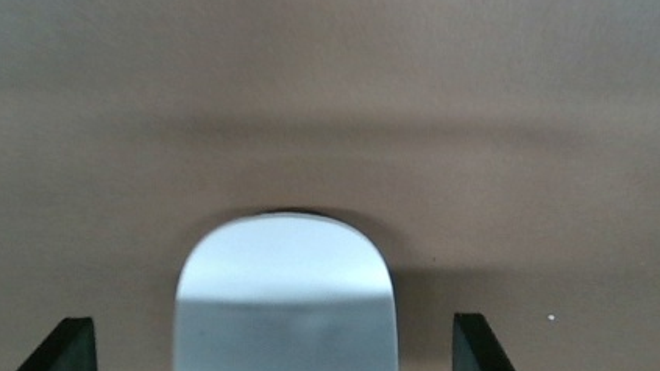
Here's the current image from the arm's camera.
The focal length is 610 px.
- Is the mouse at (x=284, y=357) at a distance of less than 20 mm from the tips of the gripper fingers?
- Yes.
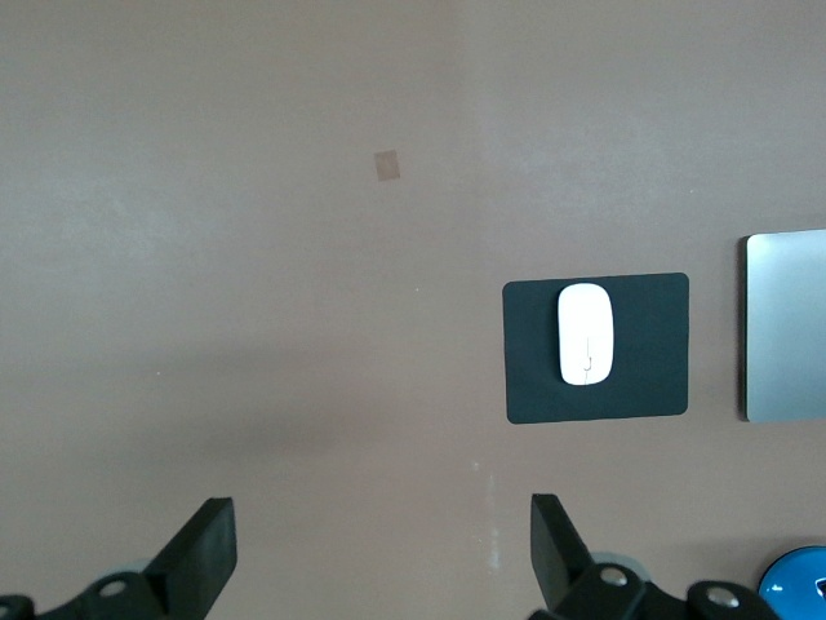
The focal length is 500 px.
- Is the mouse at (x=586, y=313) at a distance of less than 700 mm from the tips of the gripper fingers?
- Yes.
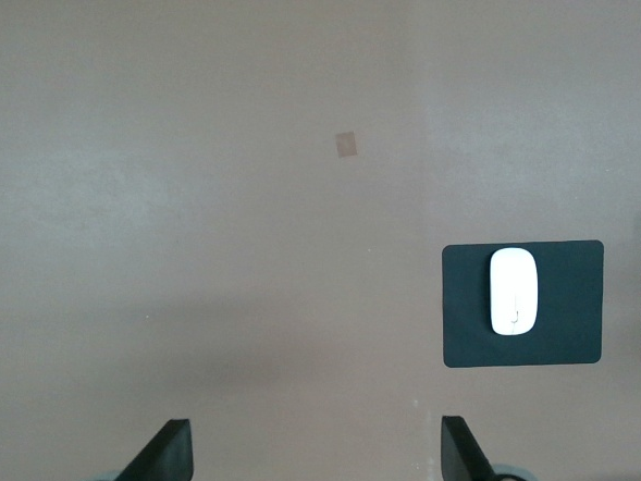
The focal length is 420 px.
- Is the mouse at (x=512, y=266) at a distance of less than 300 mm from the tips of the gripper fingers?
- No.
